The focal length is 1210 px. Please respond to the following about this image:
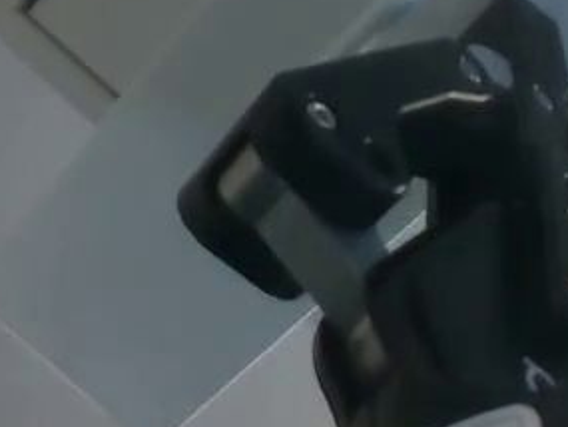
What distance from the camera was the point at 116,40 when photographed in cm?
44.6

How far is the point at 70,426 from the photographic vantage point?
136.4 cm

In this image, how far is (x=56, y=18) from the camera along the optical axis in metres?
0.451

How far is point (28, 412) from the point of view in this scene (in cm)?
136.4

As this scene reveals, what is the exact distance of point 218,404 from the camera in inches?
52.91

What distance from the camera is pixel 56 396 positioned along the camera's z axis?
1.358 meters

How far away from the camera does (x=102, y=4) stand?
44.1 cm

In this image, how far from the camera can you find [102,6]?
1.449 feet
